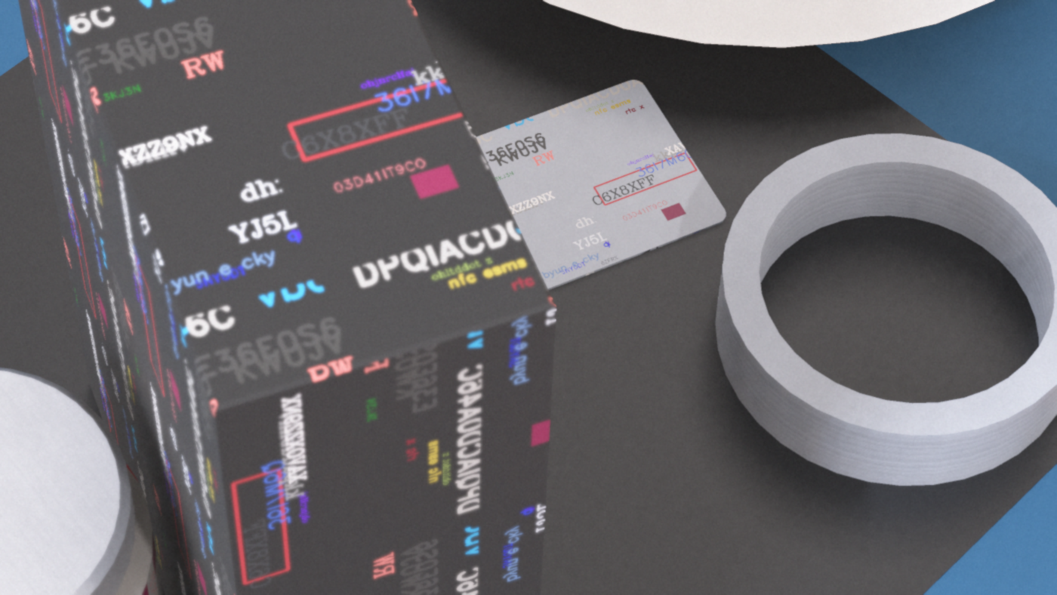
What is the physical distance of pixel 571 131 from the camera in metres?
0.799

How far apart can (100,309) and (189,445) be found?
4.29 inches

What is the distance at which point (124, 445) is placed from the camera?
2.298 ft

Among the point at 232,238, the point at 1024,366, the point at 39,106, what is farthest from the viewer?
the point at 1024,366

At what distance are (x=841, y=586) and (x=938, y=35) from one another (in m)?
0.183

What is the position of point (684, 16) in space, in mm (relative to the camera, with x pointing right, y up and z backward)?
(43, 78, -801)

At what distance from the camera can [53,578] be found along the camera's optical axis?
1.912ft

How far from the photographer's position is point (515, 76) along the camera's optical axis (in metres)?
0.811

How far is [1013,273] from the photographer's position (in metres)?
0.775

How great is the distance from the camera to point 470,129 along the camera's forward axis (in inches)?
21.06

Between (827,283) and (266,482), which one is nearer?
(266,482)

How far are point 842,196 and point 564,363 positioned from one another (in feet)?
0.291

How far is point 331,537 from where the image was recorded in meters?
0.548

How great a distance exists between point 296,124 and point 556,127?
271 mm

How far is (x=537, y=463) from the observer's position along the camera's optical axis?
55.5 cm

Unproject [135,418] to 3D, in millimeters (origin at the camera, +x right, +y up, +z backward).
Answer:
(-88, -27, -650)

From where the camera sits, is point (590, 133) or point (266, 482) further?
point (590, 133)

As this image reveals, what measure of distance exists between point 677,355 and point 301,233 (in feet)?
0.831

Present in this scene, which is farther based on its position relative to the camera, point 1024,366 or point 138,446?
point 1024,366

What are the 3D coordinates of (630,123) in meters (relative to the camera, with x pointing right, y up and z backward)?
(0.028, 0.048, -0.801)

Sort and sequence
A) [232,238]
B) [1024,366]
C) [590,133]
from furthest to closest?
[590,133]
[1024,366]
[232,238]

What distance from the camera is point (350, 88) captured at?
0.539 metres

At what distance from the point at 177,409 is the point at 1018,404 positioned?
0.253 meters
